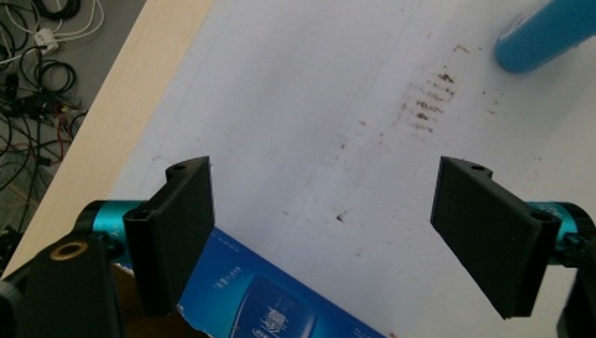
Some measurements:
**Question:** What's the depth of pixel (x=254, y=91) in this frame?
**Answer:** 354 millimetres

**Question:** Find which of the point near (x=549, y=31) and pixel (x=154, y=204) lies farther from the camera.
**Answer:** the point near (x=549, y=31)

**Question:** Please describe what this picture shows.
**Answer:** The picture shows two black gripper jaws above a white surface with dark marks, with a blue printed box at the bottom, a blue object at the upper right, and tangled cables on the floor at the upper left.

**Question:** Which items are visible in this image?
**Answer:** Black gripper jaws, a blue printed box, a blue rounded object, a marked white surface, and cables.

